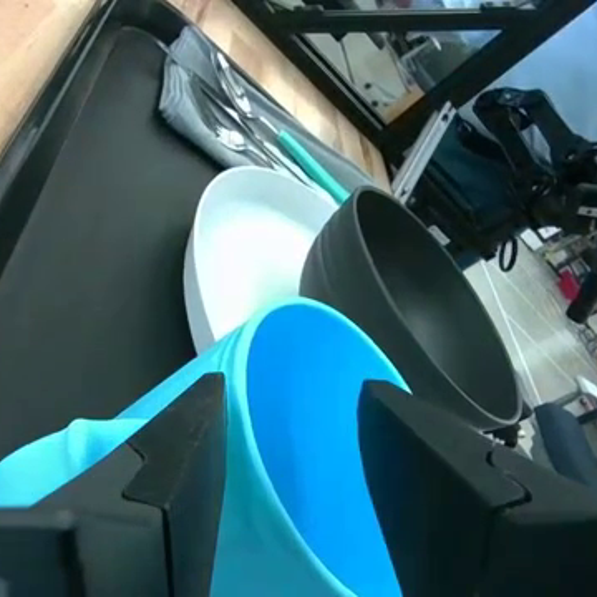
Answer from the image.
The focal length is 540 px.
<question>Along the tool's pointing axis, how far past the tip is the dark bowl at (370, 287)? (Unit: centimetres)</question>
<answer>It's 13.5 cm.</answer>
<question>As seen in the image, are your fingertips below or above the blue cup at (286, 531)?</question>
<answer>In the image, the fingertips are above the blue cup at (286, 531).</answer>
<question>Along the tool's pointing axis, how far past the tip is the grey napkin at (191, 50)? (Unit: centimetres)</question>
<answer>It's 28.4 cm.</answer>
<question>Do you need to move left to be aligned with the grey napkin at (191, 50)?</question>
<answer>yes</answer>
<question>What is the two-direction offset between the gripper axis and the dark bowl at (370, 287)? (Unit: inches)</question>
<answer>It's 1.8 in to the right and 0.8 in down.</answer>
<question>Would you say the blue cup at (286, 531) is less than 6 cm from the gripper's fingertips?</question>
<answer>yes</answer>
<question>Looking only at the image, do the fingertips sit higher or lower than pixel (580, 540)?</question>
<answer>In the image, the fingertips appear higher than pixel (580, 540).</answer>
